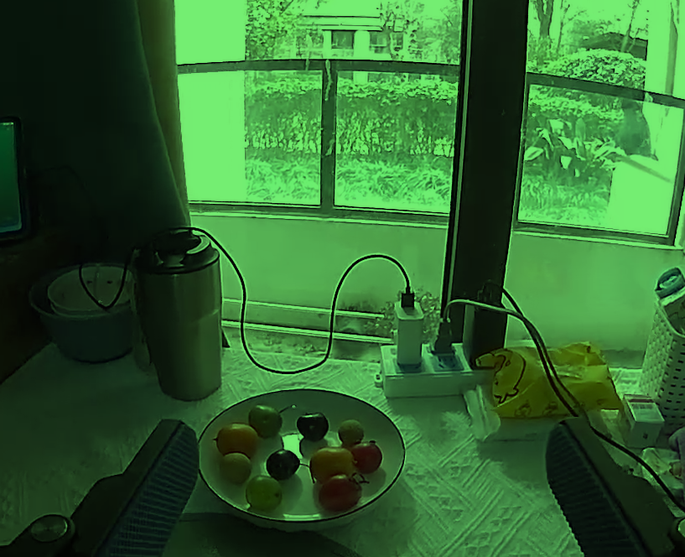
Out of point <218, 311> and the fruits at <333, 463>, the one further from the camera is point <218, 311>.
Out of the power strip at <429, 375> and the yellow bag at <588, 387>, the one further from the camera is the power strip.
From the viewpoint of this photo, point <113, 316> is 54.0 cm away.
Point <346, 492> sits 37.7 cm from the camera.
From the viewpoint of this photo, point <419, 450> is 46.1 cm away.
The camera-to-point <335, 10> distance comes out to 138.2 cm.
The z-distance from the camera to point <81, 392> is 52.1 cm.
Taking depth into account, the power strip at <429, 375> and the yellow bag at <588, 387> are 17.0 cm apart.
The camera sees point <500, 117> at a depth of 54.6 cm.
